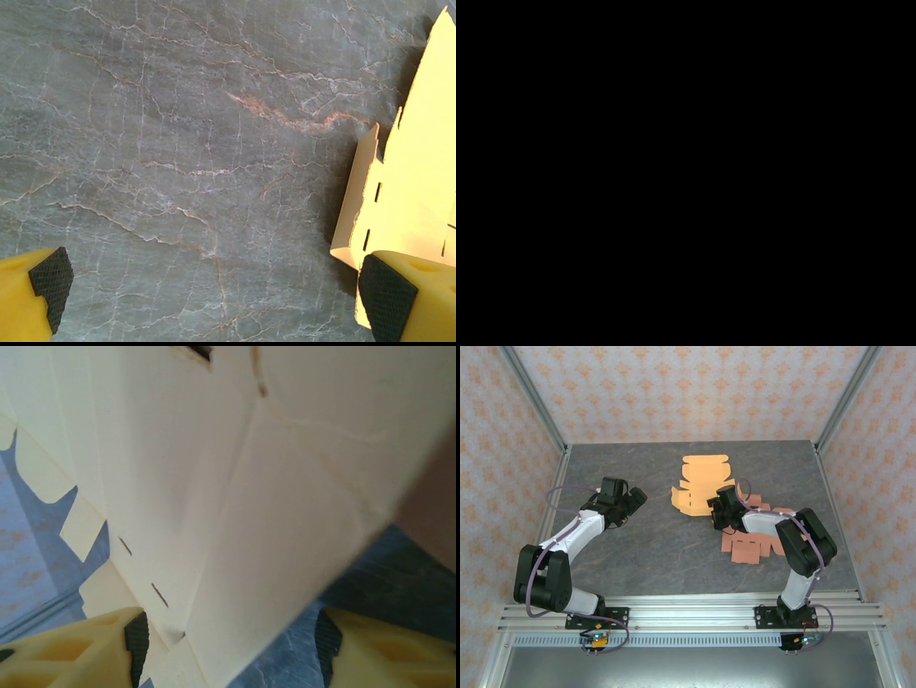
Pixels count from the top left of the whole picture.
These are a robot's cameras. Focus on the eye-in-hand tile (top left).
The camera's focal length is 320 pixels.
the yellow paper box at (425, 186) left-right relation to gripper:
right
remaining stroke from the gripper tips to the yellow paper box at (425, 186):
22 centimeters
